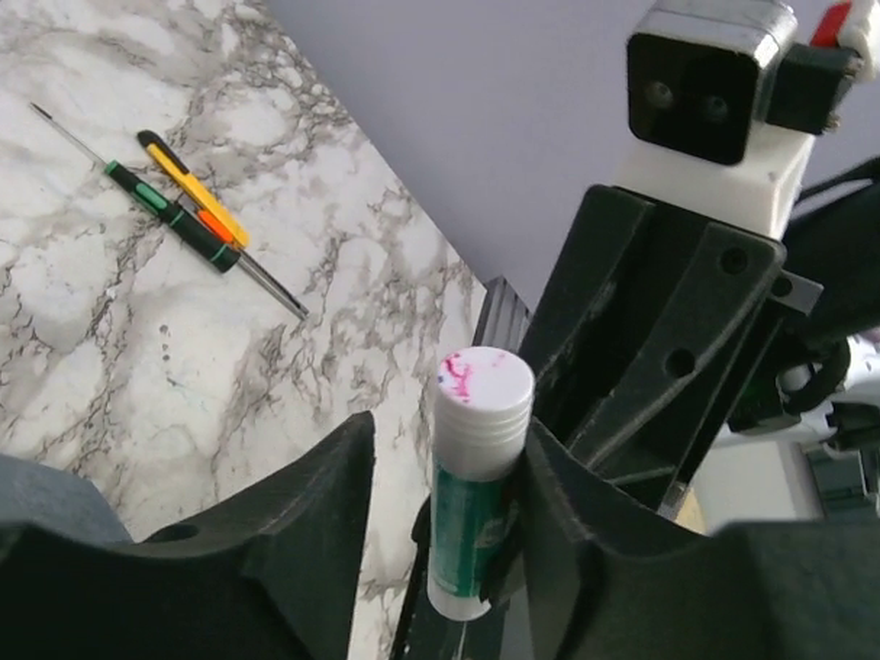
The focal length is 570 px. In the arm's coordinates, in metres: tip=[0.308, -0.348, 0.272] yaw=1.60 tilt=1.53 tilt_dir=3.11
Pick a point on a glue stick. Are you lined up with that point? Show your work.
Glue stick: at (484, 392)
Going straight down, the gripper lands at: (50, 581)
Gap right in the picture ≈ -0.022 m, after correcting for the viewing angle (in raw pixels, the point is right of the landing spot)
Gap up in the picture ≈ -0.012 m, after correcting for the viewing angle (in raw pixels, the point is above the landing spot)
Picture right, in the arm's axes = (cos(yaw), sin(yaw)) = (cos(1.60), sin(1.60)) = (-0.029, 1.000)
Picture up, in the arm's axes = (-sin(yaw), cos(yaw)) = (-1.000, -0.029)
Move = gap right · picture right + gap up · picture up = -0.022 · (-0.029, 1.000) + (-0.012) · (-1.000, -0.029) = (0.013, -0.022) m
New position = tip + move = (0.308, -0.348) + (0.013, -0.022) = (0.321, -0.370) m
Length of the move = √(0.013² + (-0.022)²) = 0.026 m
Lined up (within 0.02 m)? 0.026 ≥ 0.02, so no
